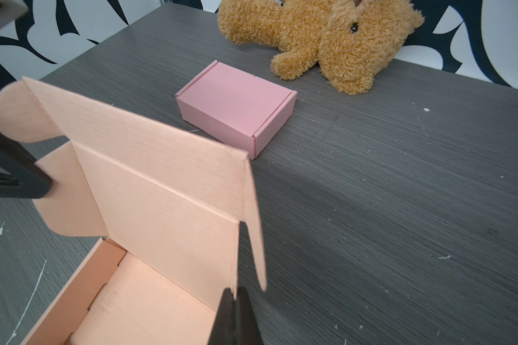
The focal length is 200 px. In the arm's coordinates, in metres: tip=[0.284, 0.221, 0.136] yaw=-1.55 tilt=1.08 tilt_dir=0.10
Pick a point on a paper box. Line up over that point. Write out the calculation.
Paper box: pixel (154, 187)
Going straight down, the gripper lands at: (249, 315)
Gap right in the image ≈ -0.047 m
Gap up in the image ≈ 0.056 m
Image right, in the arm's axes = (cos(yaw), sin(yaw)) = (cos(-1.55), sin(-1.55)) = (0.021, -1.000)
Image up, in the arm's axes = (-sin(yaw), cos(yaw)) = (1.000, 0.021)
Move = gap right × image right + gap up × image up = -0.047 × (0.021, -1.000) + 0.056 × (1.000, 0.021) = (0.055, 0.048) m
New position = tip + move = (0.284, 0.221) + (0.055, 0.048) = (0.339, 0.269) m
Length of the move = √(0.055² + 0.048²) = 0.073 m
Lined up already (within 0.02 m)? 0.073 ≥ 0.02, so no
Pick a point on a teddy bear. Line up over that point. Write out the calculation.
Teddy bear: pixel (348, 35)
Going straight down, the gripper lands at: (249, 315)
Gap right in the image ≈ 0.165 m
Gap up in the image ≈ 0.319 m
Image right, in the arm's axes = (cos(yaw), sin(yaw)) = (cos(-1.55), sin(-1.55)) = (0.021, -1.000)
Image up, in the arm's axes = (-sin(yaw), cos(yaw)) = (1.000, 0.021)
Move = gap right × image right + gap up × image up = 0.165 × (0.021, -1.000) + 0.319 × (1.000, 0.021) = (0.322, -0.158) m
New position = tip + move = (0.284, 0.221) + (0.322, -0.158) = (0.606, 0.063) m
Length of the move = √(0.322² + (-0.158)²) = 0.359 m
Lined up already (within 0.02 m)? 0.359 ≥ 0.02, so no
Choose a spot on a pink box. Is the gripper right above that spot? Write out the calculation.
Pink box: pixel (236, 106)
Going straight down, the gripper lands at: (249, 315)
Gap right in the image ≈ -0.004 m
Gap up in the image ≈ 0.235 m
Image right, in the arm's axes = (cos(yaw), sin(yaw)) = (cos(-1.55), sin(-1.55)) = (0.021, -1.000)
Image up, in the arm's axes = (-sin(yaw), cos(yaw)) = (1.000, 0.021)
Move = gap right × image right + gap up × image up = -0.004 × (0.021, -1.000) + 0.235 × (1.000, 0.021) = (0.235, 0.009) m
New position = tip + move = (0.284, 0.221) + (0.235, 0.009) = (0.519, 0.230) m
Length of the move = √(0.235² + 0.009²) = 0.235 m
Lined up (within 0.02 m)? 0.235 ≥ 0.02, so no
